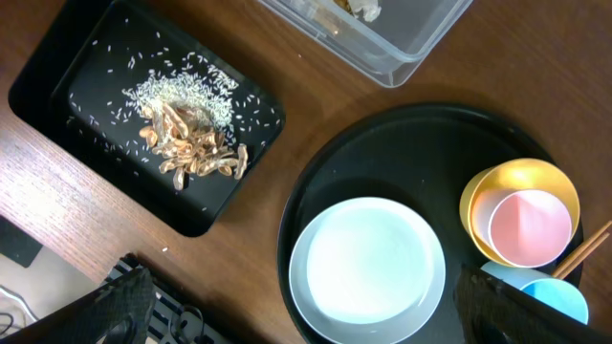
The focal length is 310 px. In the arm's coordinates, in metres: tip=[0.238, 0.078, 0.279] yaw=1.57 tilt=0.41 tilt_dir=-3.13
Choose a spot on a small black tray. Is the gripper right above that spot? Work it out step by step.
Small black tray: pixel (406, 158)
Where the gripper would land: (308, 189)
Error right in the picture ≈ 0.121 m
Error up in the picture ≈ 0.039 m
Picture right, in the arm's axes = (cos(yaw), sin(yaw)) = (cos(1.57), sin(1.57)) = (0.001, 1.000)
Picture up, in the arm's axes = (-sin(yaw), cos(yaw)) = (-1.000, 0.001)
Move = error right × picture right + error up × picture up = 0.121 × (0.001, 1.000) + 0.039 × (-1.000, 0.001) = (-0.039, 0.121) m
Target = tip + move = (0.238, 0.078) + (-0.039, 0.121) = (0.199, 0.199) m
Length of the move = √((-0.039)² + 0.121²) = 0.127 m
Lined up (within 0.02 m)? 0.127 ≥ 0.02, so no
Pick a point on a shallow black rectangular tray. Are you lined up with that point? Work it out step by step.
Shallow black rectangular tray: pixel (67, 87)
Where the gripper would land: (308, 189)
Error right in the picture ≈ -0.299 m
Error up in the picture ≈ 0.124 m
Picture right, in the arm's axes = (cos(yaw), sin(yaw)) = (cos(1.57), sin(1.57)) = (0.001, 1.000)
Picture up, in the arm's axes = (-sin(yaw), cos(yaw)) = (-1.000, 0.001)
Move = error right × picture right + error up × picture up = -0.299 × (0.001, 1.000) + 0.124 × (-1.000, 0.001) = (-0.124, -0.299) m
Target = tip + move = (0.238, 0.078) + (-0.124, -0.299) = (0.114, -0.221) m
Length of the move = √((-0.124)² + (-0.299)²) = 0.324 m
Lined up (within 0.02 m)? 0.324 ≥ 0.02, so no
